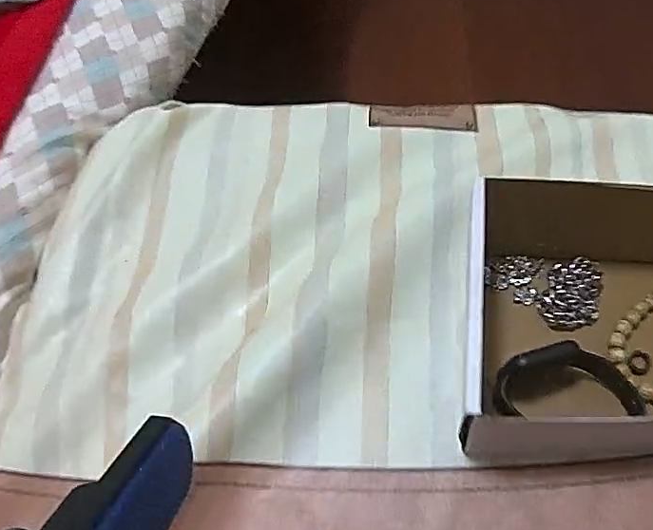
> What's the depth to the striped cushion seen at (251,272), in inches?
It's 13.5 inches away.
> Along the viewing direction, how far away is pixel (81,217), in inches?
Roughly 14.9 inches.
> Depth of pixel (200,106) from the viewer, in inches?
Estimated at 16.9 inches.
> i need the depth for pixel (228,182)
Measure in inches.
Estimated at 15.1 inches.
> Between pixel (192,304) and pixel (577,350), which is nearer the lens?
Pixel (577,350), I think.
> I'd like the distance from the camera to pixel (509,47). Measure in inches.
That's 42.6 inches.
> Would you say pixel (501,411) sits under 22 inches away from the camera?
yes
